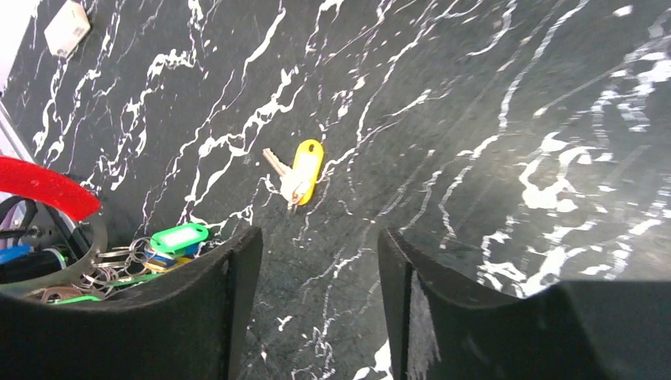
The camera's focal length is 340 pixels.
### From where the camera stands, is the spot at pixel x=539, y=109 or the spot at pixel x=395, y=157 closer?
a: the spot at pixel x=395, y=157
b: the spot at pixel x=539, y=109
b

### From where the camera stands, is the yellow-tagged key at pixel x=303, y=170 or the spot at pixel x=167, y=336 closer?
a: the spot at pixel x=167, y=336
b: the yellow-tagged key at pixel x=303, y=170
a

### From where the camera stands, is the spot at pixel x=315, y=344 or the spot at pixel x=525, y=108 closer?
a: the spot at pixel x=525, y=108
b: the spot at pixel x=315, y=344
a

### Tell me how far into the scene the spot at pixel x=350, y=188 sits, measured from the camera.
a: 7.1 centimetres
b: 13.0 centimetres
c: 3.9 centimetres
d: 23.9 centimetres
d

